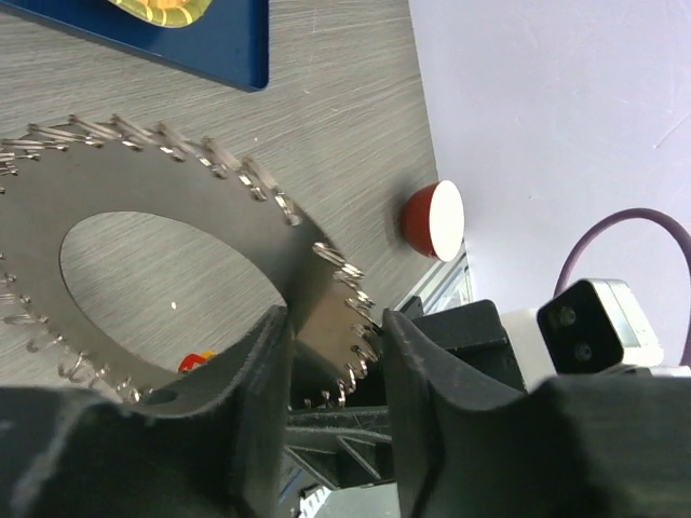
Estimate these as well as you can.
[request] Find the distance between the spot at pixel <412, 110> and the camera.
(A) 647 mm (B) 1238 mm (C) 2368 mm (D) 4529 mm
[reply] (A)
[request] Estimate the distance from the camera to the spot at pixel <514, 139>.
(A) 323 mm (B) 667 mm
[reply] (B)
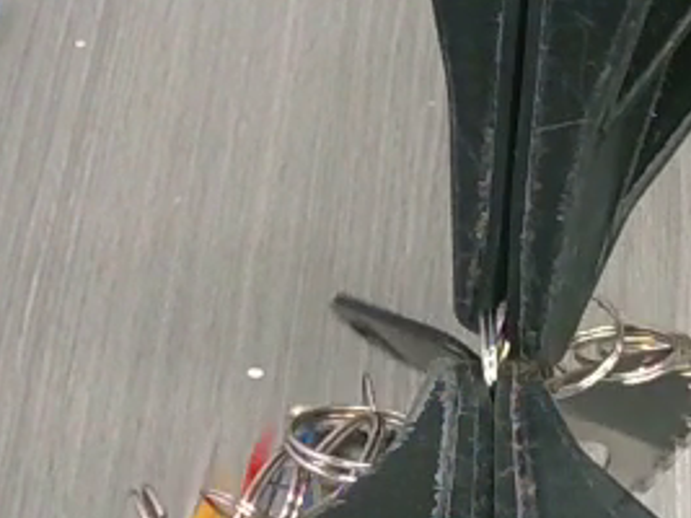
[request] Find the distance between the spot at pixel <60, 255> and the camera.
(A) 424 mm (B) 635 mm
[reply] (A)
[request] Estimate the distance from the camera to the spot at pixel <412, 457>.
(A) 104 mm (B) 205 mm
[reply] (A)
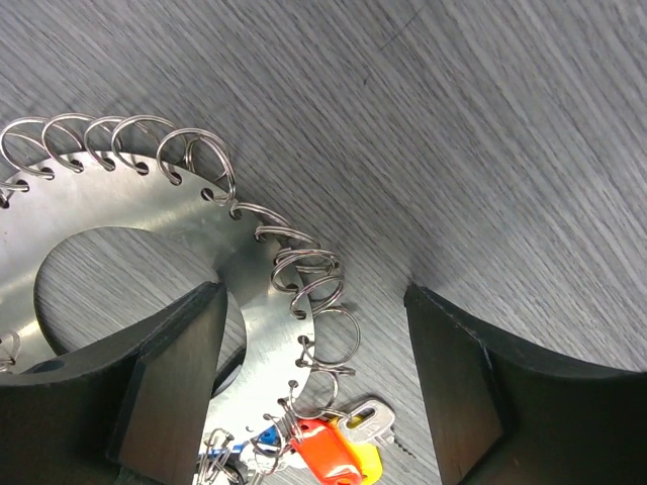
[request] Find the distance between the spot at pixel <55, 75> and the camera.
(A) 123 mm (B) 68 mm
[reply] (A)
[request] Estimate the distance from the camera to the spot at pixel <578, 450>.
(A) 93 mm (B) 57 mm
[reply] (B)
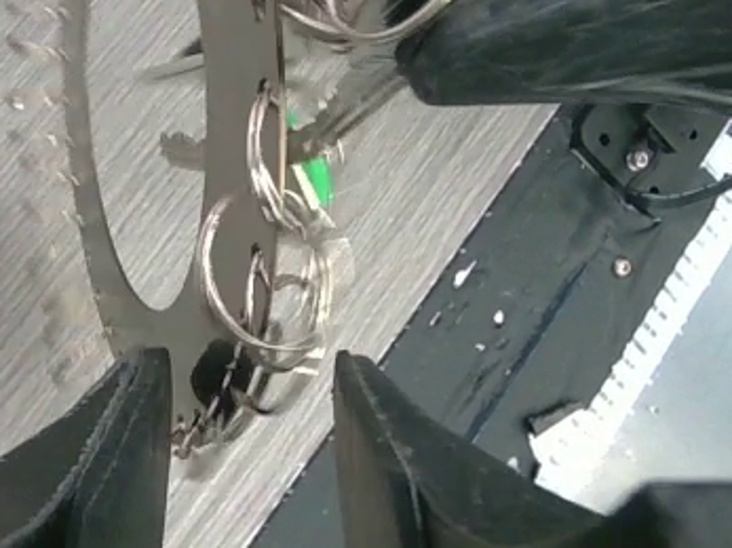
[request] Find the distance between the spot at pixel <528, 390> and the camera.
(A) 412 mm (B) 265 mm
[reply] (A)
[request] Estimate the distance from the camera to the spot at pixel <621, 428>.
(A) 438 mm (B) 206 mm (C) 45 mm (D) 97 mm
[reply] (A)
